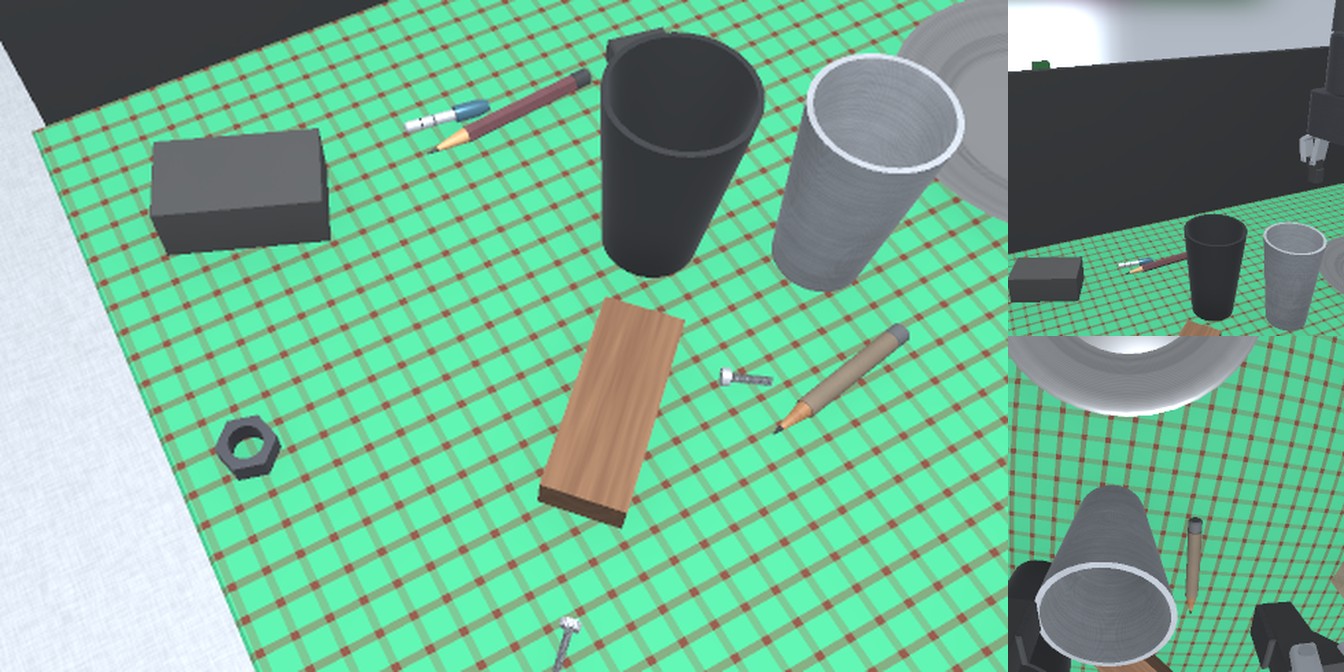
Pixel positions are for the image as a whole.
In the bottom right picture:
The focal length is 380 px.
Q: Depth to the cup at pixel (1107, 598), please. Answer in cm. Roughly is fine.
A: About 23 cm from the camera.
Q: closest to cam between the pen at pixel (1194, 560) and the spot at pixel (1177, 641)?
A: The pen at pixel (1194, 560) is closest.
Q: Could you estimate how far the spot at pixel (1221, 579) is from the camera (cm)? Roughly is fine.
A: The spot at pixel (1221, 579) sits about 31 cm away.
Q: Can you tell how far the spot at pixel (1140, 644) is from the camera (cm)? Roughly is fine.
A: The spot at pixel (1140, 644) sits about 19 cm away.
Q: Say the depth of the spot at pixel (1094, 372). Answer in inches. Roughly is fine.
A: About 9 in.
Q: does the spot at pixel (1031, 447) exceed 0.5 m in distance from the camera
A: No.
